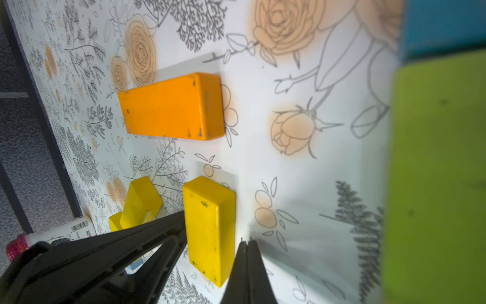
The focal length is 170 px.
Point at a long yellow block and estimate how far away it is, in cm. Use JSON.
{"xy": [210, 201], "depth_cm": 8.8}
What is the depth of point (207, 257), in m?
0.102
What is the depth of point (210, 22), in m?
0.078
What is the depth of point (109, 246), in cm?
9.7
